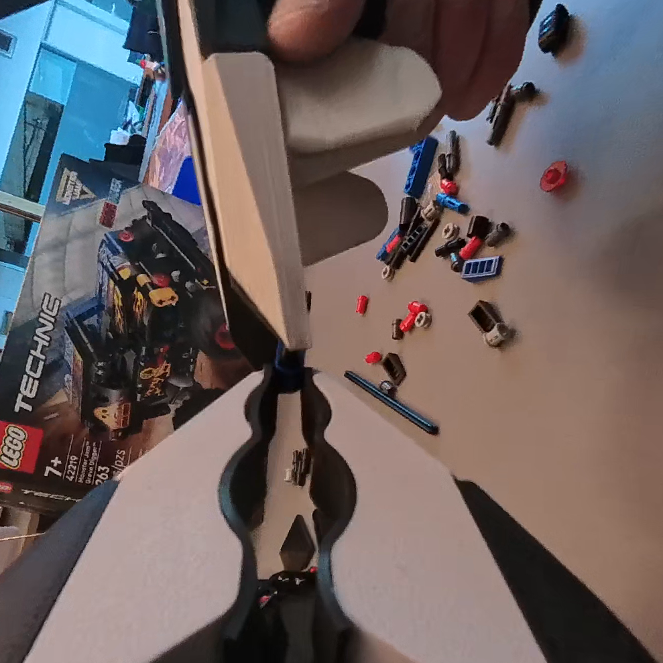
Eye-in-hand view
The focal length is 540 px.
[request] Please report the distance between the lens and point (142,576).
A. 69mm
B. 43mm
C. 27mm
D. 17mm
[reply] A. 69mm
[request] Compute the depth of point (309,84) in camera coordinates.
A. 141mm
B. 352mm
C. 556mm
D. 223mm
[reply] A. 141mm
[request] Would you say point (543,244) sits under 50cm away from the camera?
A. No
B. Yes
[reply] B. Yes
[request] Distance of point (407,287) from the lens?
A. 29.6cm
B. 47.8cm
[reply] A. 29.6cm
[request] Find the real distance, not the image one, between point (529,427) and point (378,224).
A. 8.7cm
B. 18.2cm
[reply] A. 8.7cm
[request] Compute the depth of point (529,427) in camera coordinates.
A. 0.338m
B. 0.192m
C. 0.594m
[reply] B. 0.192m
